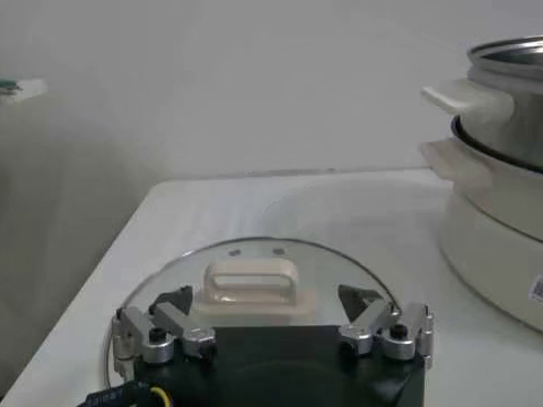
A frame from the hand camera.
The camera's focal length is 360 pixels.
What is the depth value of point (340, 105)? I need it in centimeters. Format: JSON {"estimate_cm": 61.1}
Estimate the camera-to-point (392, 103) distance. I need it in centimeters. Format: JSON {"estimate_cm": 60.8}
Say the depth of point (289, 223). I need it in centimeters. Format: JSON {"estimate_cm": 51.5}
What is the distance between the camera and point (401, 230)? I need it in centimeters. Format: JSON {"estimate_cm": 48.6}
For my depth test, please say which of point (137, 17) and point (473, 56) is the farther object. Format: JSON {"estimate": "point (137, 17)"}
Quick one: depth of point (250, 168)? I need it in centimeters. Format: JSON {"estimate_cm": 66.6}
